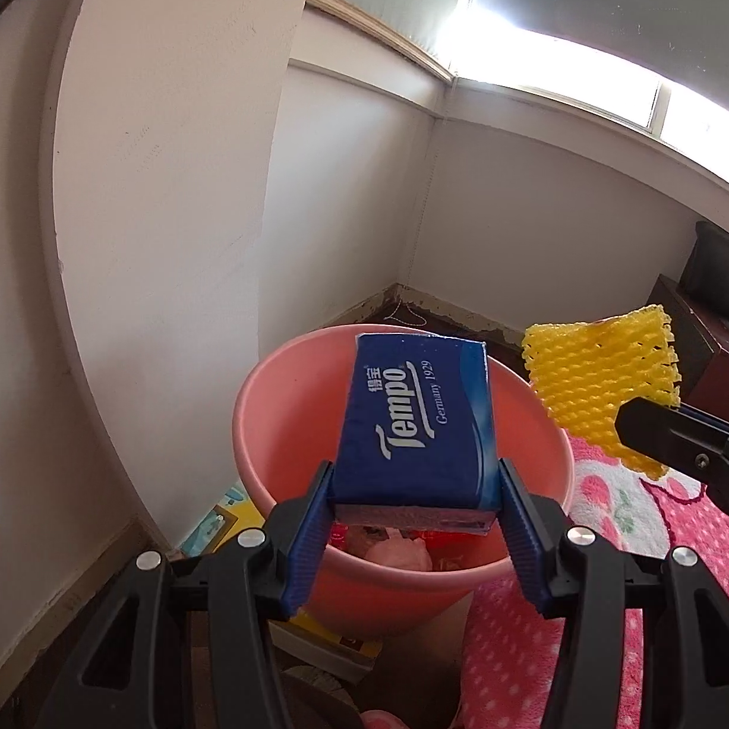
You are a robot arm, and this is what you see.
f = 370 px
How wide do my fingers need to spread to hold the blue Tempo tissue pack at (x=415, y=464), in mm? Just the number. 51
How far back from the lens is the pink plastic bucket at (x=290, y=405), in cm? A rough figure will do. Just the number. 28
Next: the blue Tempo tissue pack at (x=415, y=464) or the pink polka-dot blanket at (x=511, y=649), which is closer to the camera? blue Tempo tissue pack
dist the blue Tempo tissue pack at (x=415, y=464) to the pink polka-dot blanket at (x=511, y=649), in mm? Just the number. 172
